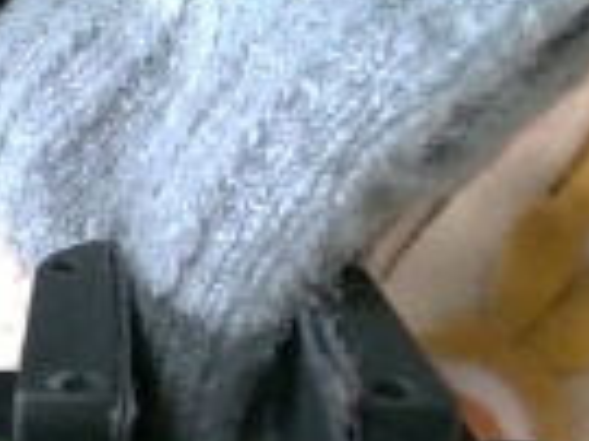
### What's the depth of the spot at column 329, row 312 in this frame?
91 mm

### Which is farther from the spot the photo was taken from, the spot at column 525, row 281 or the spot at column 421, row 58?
the spot at column 525, row 281

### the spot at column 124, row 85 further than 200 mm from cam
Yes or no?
no

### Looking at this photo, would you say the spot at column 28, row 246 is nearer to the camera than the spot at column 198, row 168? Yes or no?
no

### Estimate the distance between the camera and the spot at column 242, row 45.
106 mm

